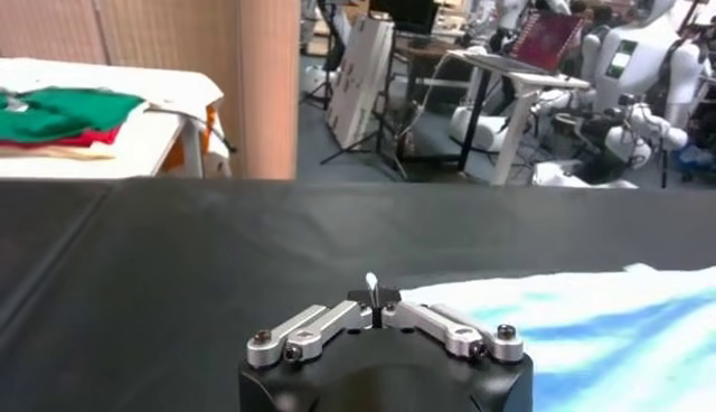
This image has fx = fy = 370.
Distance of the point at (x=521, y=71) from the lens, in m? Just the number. 1.555
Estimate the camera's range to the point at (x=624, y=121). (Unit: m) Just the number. 1.426
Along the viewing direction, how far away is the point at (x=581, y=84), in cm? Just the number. 149.9
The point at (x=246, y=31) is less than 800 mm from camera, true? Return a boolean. false
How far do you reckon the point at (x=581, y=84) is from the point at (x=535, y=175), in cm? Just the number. 73.7
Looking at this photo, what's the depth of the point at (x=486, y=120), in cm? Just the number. 277.9
